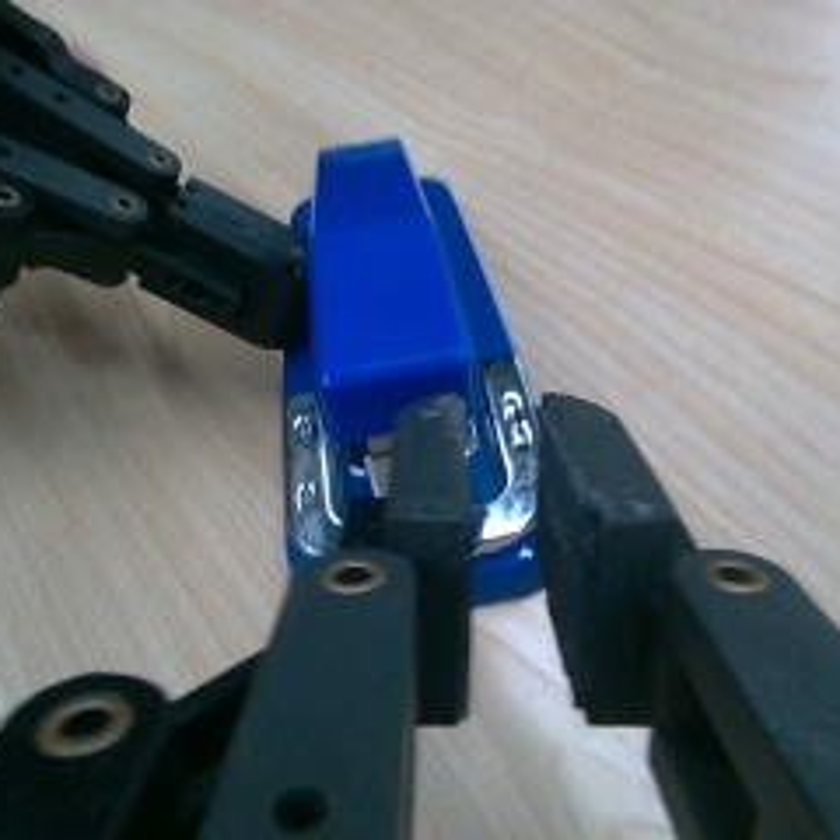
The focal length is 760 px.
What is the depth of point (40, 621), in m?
0.16
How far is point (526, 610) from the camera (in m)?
0.15
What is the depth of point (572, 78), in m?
0.28
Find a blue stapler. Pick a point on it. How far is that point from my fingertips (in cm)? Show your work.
Where the fingertips would meet: pixel (499, 463), depth ≈ 11.2 cm
Blue stapler: pixel (411, 341), depth ≈ 10.5 cm
Ahead = object depth − fingertip depth = 10.5 − 11.2 = -0.7 cm
Right of the fingertips ≈ -1.3 cm
Down from the fingertips ≈ -1.7 cm
Distance = √(ahead² + right² + down²) = √((-0.7)² + (-1.3)² + (-1.7)²) = 2.3 cm
